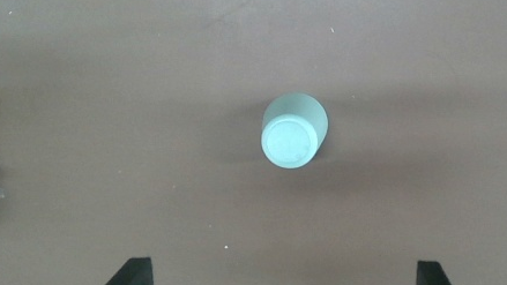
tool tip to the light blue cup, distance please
Approximately 11.1 in.

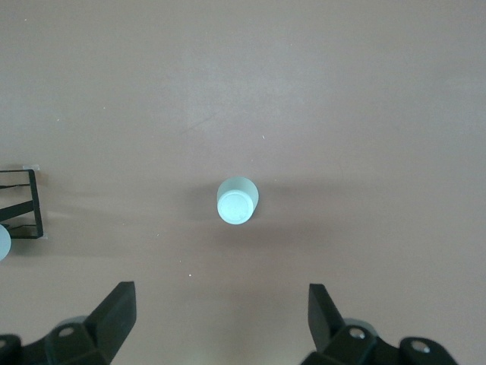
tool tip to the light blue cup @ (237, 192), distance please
Approximately 11.5 in.

